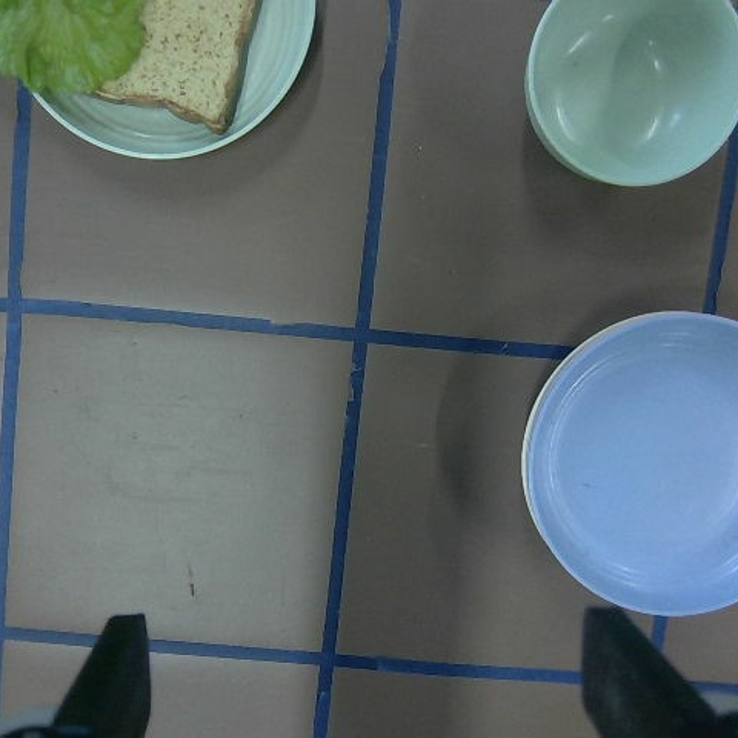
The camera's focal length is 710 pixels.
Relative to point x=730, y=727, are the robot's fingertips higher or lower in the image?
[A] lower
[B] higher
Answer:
[B]
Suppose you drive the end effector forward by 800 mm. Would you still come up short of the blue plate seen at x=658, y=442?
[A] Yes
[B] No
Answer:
[B]
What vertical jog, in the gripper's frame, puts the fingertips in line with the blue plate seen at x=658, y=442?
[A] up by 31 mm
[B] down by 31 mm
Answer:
[B]
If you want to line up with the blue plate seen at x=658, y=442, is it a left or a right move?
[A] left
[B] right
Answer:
[B]
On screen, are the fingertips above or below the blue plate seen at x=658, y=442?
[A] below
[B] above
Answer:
[A]
